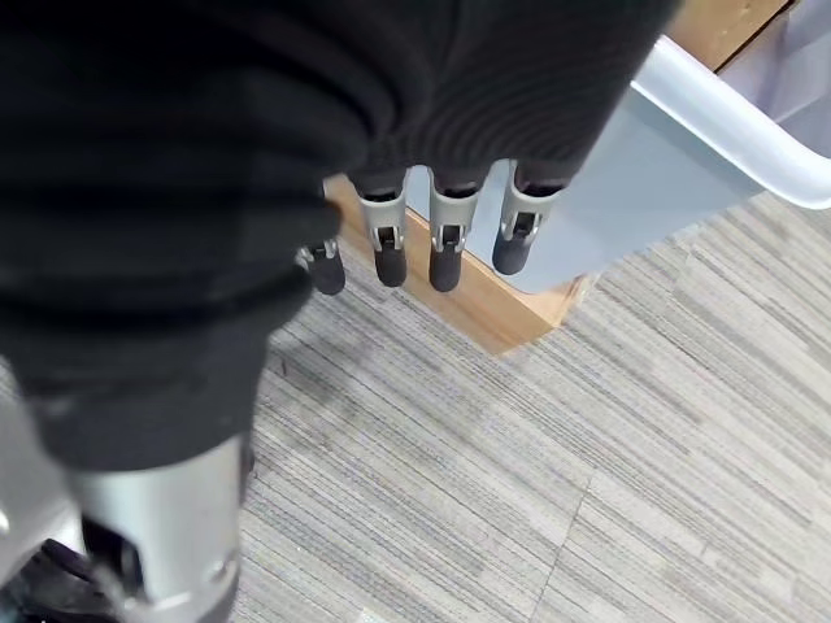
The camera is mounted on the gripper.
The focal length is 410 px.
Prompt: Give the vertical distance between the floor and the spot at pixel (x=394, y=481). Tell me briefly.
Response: It's 0 centimetres up.

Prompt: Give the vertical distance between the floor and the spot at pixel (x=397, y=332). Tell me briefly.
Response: It's 0 centimetres up.

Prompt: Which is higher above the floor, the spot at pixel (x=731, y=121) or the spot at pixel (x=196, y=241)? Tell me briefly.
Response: The spot at pixel (x=196, y=241) is higher.

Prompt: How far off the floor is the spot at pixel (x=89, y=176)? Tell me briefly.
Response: Its height is 59 centimetres.

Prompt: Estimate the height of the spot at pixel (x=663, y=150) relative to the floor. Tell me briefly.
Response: It's 43 centimetres up.

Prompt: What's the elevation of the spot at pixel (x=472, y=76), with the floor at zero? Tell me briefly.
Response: Its height is 59 centimetres.

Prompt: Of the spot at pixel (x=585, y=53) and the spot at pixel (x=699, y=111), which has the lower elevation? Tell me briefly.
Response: It's the spot at pixel (x=699, y=111).

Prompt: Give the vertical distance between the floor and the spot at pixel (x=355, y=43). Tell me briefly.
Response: Its height is 59 centimetres.

